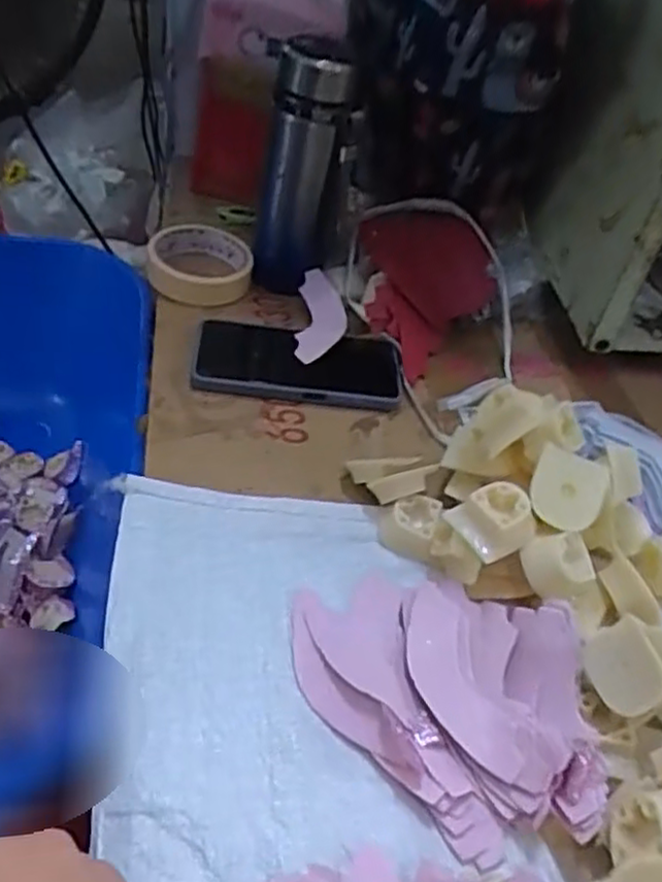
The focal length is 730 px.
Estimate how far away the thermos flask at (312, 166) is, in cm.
62.1
